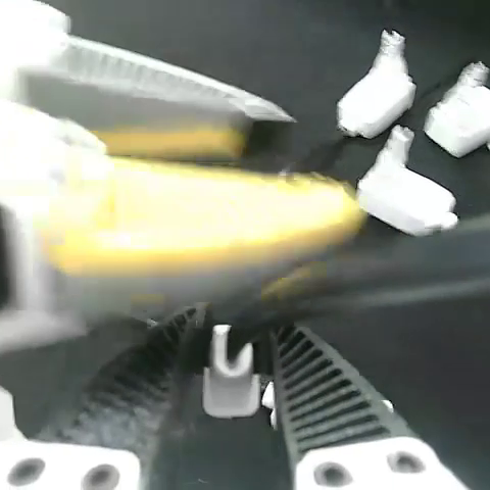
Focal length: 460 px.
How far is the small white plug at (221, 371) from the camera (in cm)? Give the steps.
True size ≈ 1.3 cm
Edges: (203, 371), (254, 371)
Size in pixels = 254 − 203 = 51 px
Depth = focal length × true size / size in pixels = 460 × 1.3 / 51 = 11.7 cm
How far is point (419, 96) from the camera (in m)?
0.32
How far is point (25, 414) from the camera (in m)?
0.23
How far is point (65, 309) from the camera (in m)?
0.07
